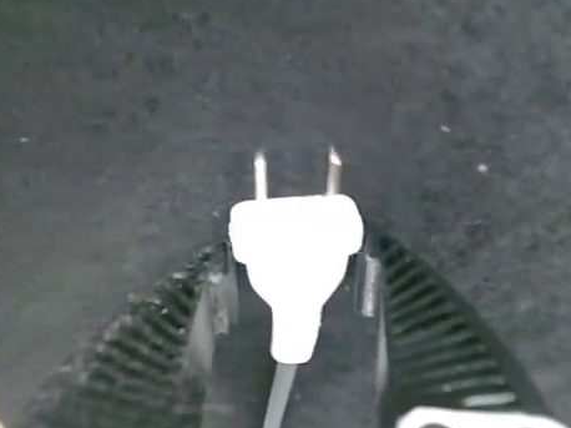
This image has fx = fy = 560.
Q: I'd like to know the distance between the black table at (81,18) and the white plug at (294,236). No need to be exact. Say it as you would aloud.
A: Two inches
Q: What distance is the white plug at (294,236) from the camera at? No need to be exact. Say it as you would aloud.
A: Four inches
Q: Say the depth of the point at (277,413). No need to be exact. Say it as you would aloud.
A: Six inches
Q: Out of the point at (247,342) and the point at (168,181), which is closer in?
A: The point at (168,181)
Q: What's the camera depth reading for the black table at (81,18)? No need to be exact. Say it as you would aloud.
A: Four inches
